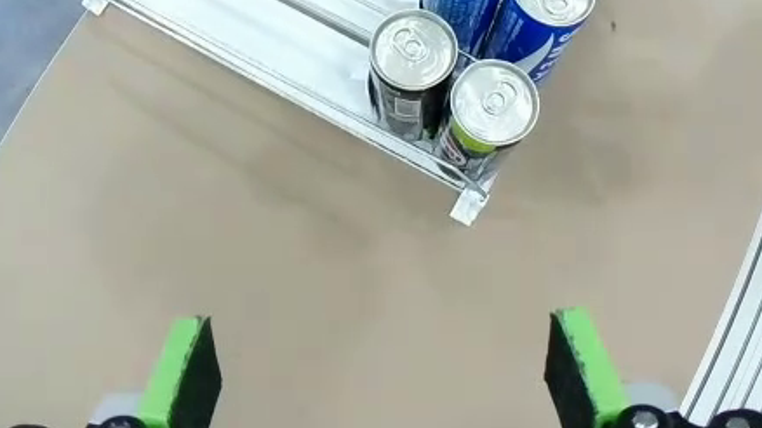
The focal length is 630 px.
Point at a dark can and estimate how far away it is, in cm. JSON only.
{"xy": [413, 47], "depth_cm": 36.4}
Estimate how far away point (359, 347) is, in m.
0.436
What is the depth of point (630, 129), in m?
0.478
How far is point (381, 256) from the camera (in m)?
0.453
